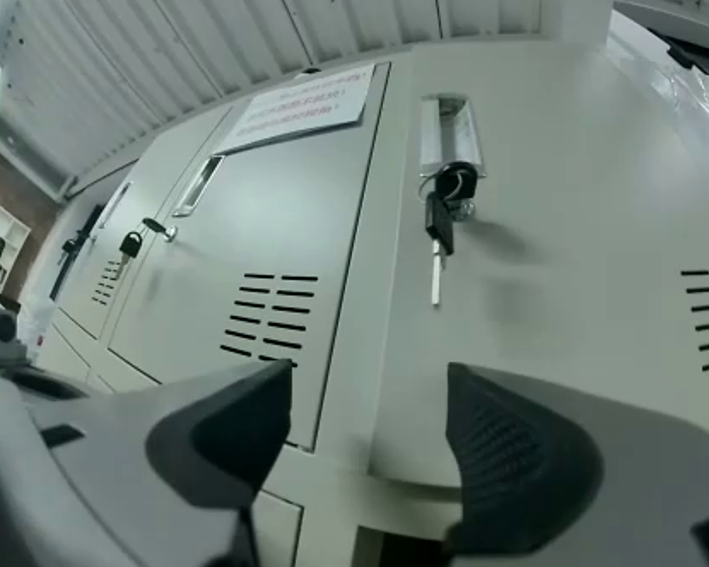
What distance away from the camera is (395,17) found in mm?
836

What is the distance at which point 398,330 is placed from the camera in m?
0.14

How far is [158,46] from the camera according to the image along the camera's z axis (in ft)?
3.31

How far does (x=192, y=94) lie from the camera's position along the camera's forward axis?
4.532 feet

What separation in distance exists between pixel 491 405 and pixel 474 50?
390 mm

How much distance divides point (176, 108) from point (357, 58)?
4.969 feet

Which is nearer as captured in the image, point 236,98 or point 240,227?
point 240,227

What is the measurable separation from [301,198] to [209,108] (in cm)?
192.9

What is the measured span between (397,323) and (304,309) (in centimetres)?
6.0

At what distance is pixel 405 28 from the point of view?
87.7 centimetres

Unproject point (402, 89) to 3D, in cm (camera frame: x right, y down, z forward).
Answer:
(5.2, -21.3, 23.3)

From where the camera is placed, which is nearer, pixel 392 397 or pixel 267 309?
pixel 392 397

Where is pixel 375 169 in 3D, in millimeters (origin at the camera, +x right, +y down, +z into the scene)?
(16, -91, 194)

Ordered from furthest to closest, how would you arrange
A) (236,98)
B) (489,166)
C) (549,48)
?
1. (236,98)
2. (549,48)
3. (489,166)

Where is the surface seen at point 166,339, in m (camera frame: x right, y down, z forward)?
(-0.159, 0.052, 0.196)

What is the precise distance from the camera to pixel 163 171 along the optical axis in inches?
13.95

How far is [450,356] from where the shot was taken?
0.13 metres

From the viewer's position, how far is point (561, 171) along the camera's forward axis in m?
0.14

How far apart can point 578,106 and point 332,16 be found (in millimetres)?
1399

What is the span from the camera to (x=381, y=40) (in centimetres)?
95.7

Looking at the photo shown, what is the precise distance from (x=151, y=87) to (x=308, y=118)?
2.21 meters

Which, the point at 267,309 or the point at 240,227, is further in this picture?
the point at 240,227

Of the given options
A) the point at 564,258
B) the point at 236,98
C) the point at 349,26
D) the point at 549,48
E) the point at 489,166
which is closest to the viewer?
the point at 564,258
